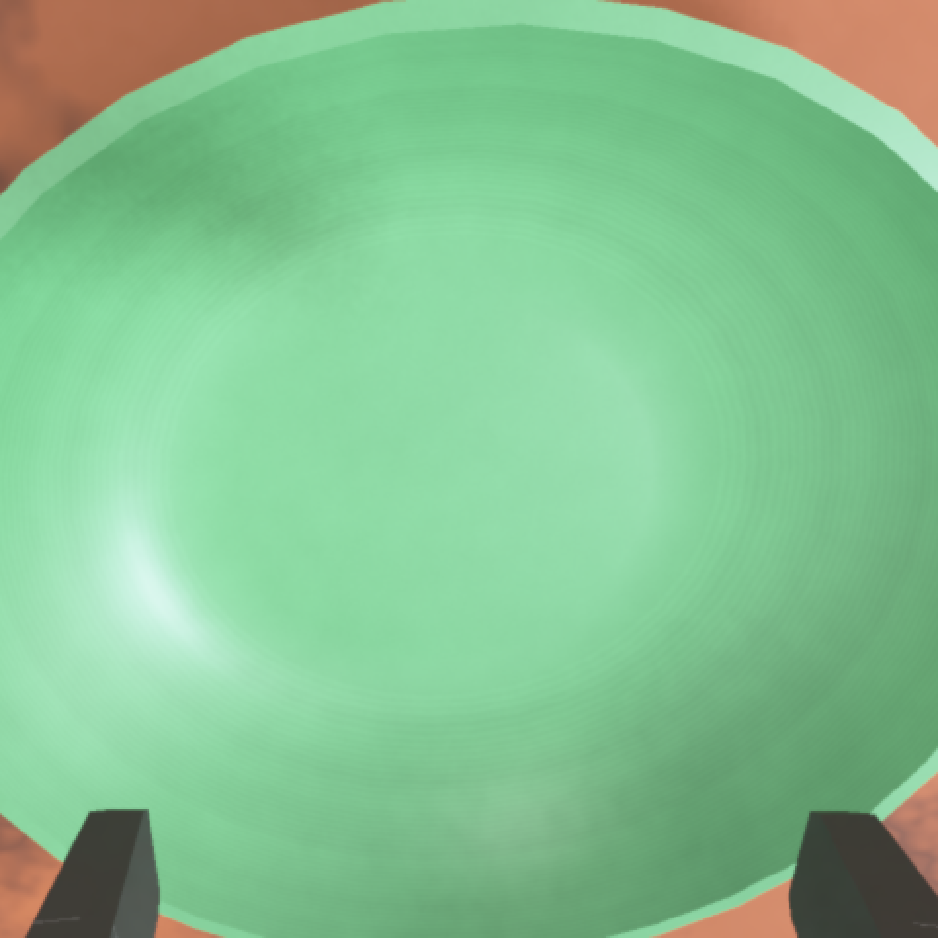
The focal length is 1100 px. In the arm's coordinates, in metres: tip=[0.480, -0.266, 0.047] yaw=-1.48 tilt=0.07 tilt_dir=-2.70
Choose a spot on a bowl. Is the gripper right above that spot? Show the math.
Bowl: pixel (446, 473)
Going straight down, the gripper lands at: (428, 481)
Gap right in the picture ≈ 0.002 m
Gap up in the picture ≈ 0.001 m
Picture right, in the arm's axes = (cos(yaw), sin(yaw)) = (cos(-1.48), sin(-1.48)) = (0.091, -0.996)
Picture up, in the arm's axes = (-sin(yaw), cos(yaw)) = (0.996, 0.091)
Move = gap right * picture right + gap up * picture up = 0.002 * (0.091, -0.996) + 0.001 * (0.996, 0.091) = (0.001, -0.002) m
Goal = tip + move = (0.480, -0.266) + (0.001, -0.002) = (0.481, -0.268) m
Distance to move = sqrt(0.001^2 + (-0.002)^2) = 0.002 m
Lined up (within 0.02 m)? 0.002 < 0.02, so yes
